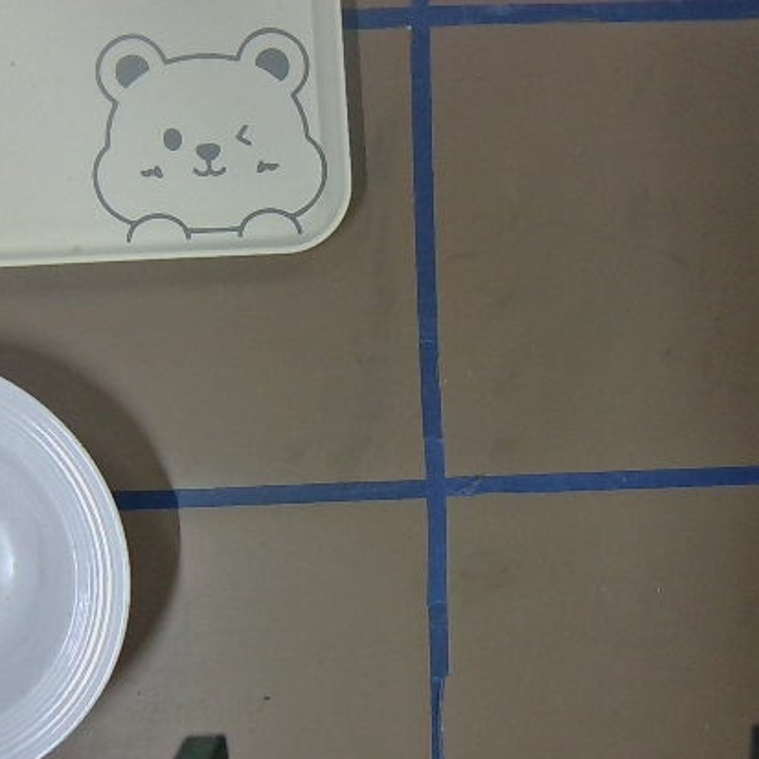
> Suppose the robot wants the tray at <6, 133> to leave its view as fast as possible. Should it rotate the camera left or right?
right
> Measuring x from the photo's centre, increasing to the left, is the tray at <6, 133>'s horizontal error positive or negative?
positive
